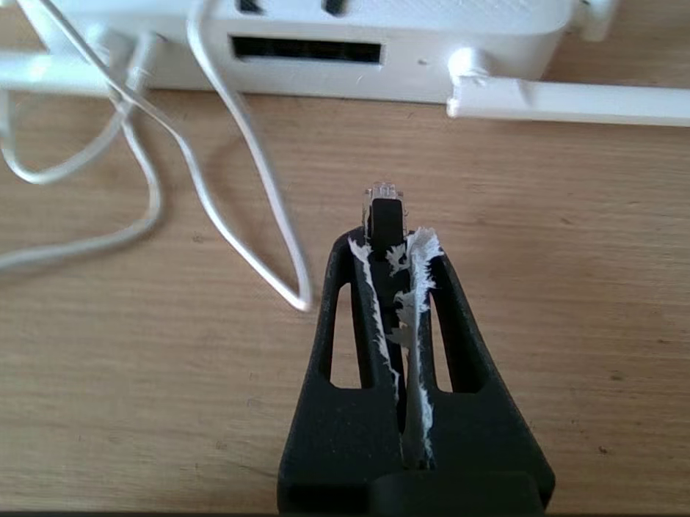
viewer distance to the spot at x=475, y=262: 16 cm
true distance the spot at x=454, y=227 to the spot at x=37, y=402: 14 cm
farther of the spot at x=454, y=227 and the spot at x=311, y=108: the spot at x=311, y=108
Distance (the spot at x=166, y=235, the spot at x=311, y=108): 8 cm
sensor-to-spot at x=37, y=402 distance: 13 cm
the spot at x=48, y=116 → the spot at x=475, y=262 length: 17 cm
